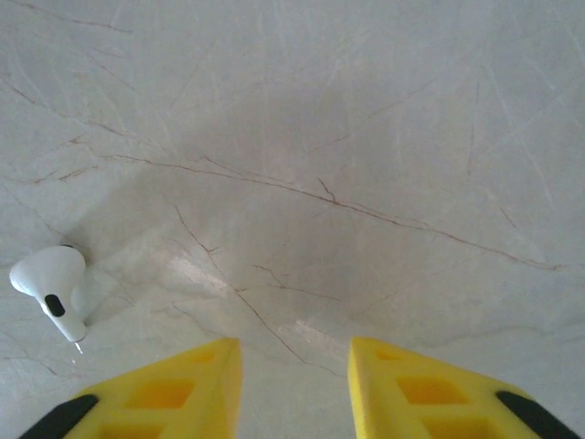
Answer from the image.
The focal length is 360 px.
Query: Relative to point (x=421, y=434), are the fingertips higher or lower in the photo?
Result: higher
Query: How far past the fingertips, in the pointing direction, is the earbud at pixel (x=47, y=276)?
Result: approx. 1.7 cm
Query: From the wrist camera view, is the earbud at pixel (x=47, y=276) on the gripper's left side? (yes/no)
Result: yes
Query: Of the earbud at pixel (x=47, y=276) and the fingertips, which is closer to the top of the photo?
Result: the earbud at pixel (x=47, y=276)
